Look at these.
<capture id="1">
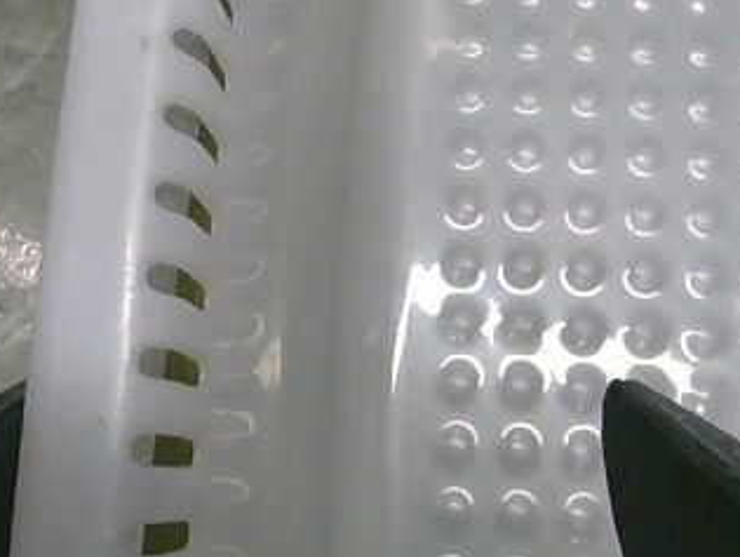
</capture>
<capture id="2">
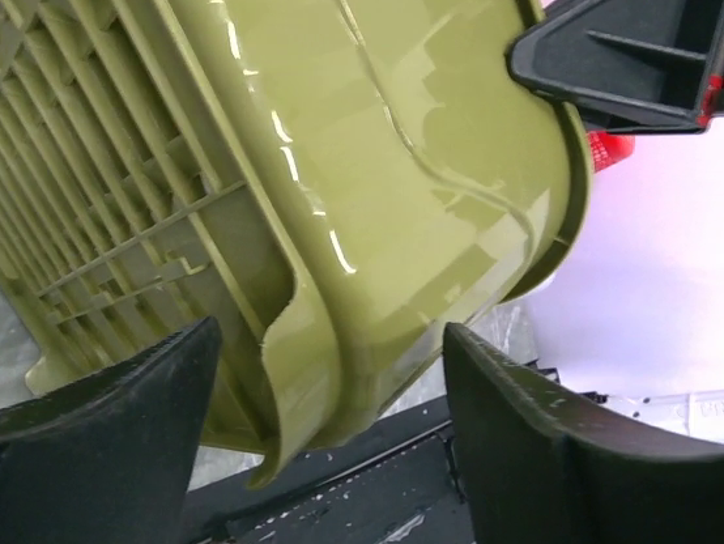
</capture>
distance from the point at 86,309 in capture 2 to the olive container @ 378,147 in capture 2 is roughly 154 mm
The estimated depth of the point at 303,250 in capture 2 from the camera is 120 mm.
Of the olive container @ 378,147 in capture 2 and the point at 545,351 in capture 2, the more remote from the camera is the point at 545,351 in capture 2.
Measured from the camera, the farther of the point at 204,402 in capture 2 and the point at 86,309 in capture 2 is the point at 86,309 in capture 2.
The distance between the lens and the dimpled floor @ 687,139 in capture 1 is 275 mm.
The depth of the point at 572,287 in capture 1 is 265 mm.
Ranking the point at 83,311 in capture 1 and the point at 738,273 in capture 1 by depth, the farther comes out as the point at 738,273 in capture 1.
